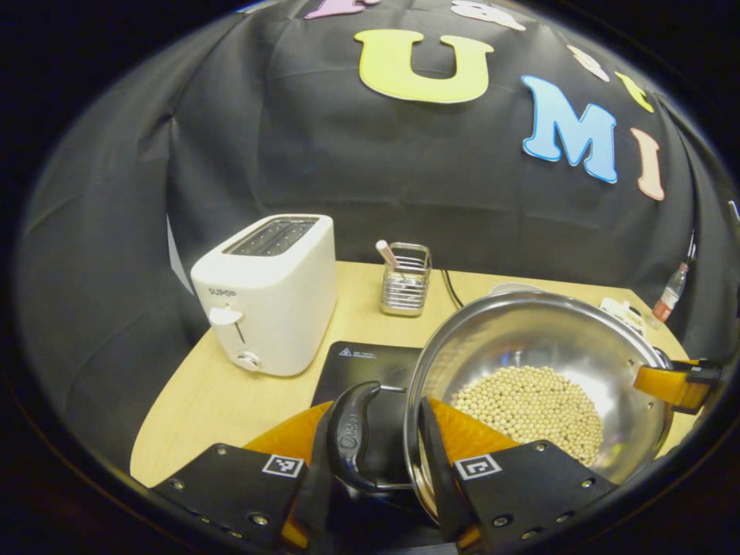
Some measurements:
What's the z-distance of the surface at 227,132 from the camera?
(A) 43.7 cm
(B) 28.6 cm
A
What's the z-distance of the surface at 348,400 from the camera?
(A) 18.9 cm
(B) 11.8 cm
B
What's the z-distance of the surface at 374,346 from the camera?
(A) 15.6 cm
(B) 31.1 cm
B
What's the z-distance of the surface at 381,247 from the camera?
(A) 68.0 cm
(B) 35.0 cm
B
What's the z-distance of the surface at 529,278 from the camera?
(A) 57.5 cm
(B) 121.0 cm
A
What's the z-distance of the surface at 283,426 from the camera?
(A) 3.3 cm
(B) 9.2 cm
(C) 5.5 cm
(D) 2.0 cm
B
